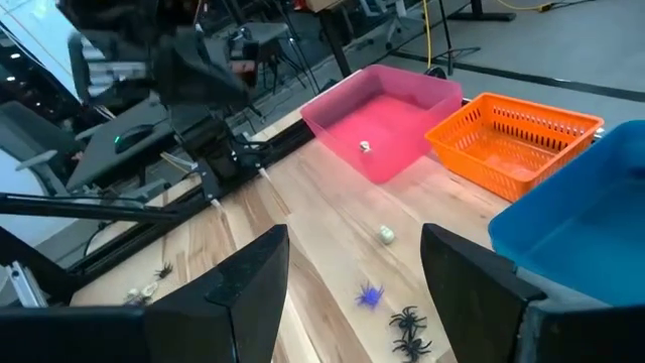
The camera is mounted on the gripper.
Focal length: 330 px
- Is it point column 137, row 331 or point column 440, row 82 that's closer to the camera?
= point column 137, row 331
- Could you figure out which of point column 326, row 111 and point column 143, row 51 is farther away?
= point column 326, row 111
- What distance is point column 609, row 134 from the camera at? Use centimetres. Just the number.
= 29.8
- Next, the distance between point column 137, row 331 and point column 609, row 134. Use centimetres. Just the number.
= 38.8
- In terms of depth, which comes first from the camera: point column 617, row 27 or point column 151, row 71?
= point column 151, row 71
